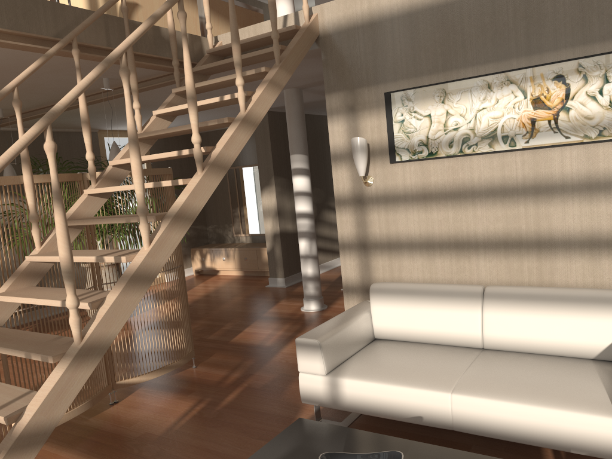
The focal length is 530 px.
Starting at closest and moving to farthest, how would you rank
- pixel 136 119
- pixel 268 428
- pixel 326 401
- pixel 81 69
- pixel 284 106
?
pixel 326 401
pixel 268 428
pixel 136 119
pixel 81 69
pixel 284 106

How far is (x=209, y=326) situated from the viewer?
18.3ft

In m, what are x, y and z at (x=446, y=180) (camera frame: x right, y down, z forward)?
(0.93, -0.32, 3.53)

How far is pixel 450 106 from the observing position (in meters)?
3.43

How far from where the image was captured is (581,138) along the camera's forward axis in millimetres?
3057

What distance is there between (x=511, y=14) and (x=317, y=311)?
357 centimetres

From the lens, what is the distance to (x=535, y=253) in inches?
130

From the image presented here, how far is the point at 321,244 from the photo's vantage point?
8.06 m

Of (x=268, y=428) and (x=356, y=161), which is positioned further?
(x=356, y=161)

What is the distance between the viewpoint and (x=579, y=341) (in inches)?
109

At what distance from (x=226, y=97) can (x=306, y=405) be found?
2.05m

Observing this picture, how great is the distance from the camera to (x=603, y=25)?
294 cm

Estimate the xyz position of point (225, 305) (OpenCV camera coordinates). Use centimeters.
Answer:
(-98, 93, 649)

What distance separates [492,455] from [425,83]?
227cm

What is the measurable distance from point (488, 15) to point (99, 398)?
3.54 metres

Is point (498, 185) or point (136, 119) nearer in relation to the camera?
point (498, 185)

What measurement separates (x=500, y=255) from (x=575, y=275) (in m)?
0.45

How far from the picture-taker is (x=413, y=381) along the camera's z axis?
8.86 ft

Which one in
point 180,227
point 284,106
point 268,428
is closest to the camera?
point 180,227

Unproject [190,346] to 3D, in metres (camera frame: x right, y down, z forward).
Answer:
(-0.93, 0.95, 4.29)

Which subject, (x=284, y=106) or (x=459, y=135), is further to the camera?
(x=284, y=106)

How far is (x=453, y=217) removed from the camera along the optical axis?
3538 millimetres

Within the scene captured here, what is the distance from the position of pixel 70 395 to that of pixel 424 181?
2.50 meters
